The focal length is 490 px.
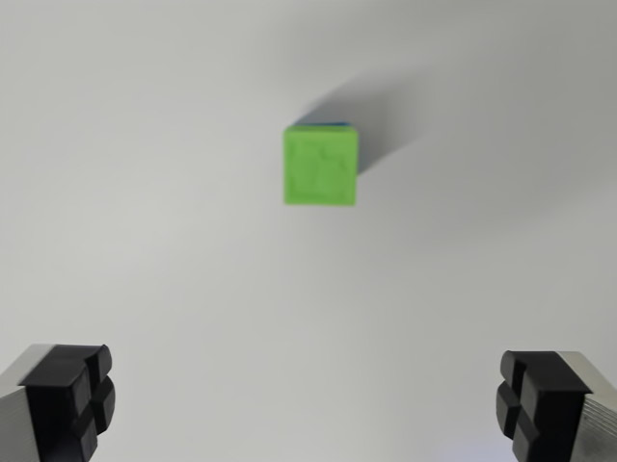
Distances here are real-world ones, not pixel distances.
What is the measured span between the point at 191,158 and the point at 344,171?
175 mm

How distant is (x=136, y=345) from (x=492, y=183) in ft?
1.302

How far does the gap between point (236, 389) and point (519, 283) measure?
12.44 inches

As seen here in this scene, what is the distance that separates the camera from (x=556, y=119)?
0.447 m

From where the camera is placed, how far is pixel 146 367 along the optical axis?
1.725 feet

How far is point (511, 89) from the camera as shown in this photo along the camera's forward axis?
44.1cm

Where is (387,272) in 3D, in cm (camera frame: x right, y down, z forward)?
(7.2, 4.1, 49.2)

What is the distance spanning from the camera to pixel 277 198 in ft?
1.548

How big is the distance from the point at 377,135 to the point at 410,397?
11.22 inches

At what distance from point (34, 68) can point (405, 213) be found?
0.364m

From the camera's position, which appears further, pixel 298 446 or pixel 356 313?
pixel 298 446

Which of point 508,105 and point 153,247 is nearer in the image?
point 508,105

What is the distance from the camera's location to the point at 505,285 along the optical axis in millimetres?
493

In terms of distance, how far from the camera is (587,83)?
43.8 cm

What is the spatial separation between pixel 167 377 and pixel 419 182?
1.104 ft

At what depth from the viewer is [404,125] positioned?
0.450 metres

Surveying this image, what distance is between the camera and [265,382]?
529mm

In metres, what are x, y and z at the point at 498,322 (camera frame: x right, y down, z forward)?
(0.188, 0.093, 0.505)

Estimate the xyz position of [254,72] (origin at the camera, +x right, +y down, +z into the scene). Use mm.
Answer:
(-55, -144, 440)

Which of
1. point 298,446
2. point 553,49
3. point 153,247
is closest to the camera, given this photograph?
point 553,49

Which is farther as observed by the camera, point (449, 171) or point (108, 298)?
point (108, 298)

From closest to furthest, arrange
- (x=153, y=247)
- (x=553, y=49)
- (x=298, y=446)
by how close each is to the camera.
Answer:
(x=553, y=49) → (x=153, y=247) → (x=298, y=446)

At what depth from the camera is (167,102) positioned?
44.8 centimetres
